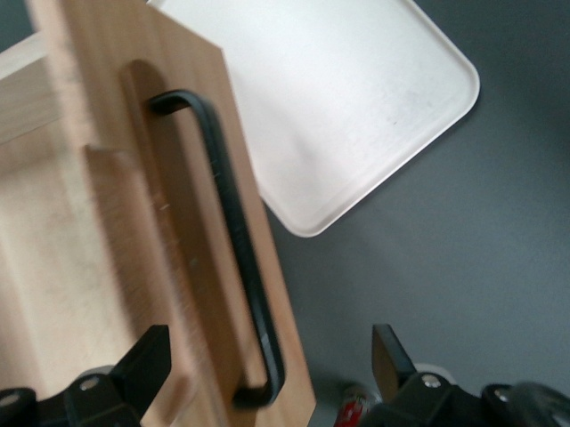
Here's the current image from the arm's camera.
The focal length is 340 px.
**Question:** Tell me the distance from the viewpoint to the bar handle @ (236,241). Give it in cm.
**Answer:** 17.2 centimetres.

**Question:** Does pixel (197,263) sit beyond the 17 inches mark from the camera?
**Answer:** No.

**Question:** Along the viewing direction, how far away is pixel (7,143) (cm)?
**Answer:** 28.1 centimetres.

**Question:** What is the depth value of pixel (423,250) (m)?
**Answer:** 0.399 metres.

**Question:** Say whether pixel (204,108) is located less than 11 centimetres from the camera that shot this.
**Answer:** No.

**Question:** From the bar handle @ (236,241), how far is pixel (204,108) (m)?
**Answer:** 0.069 metres.

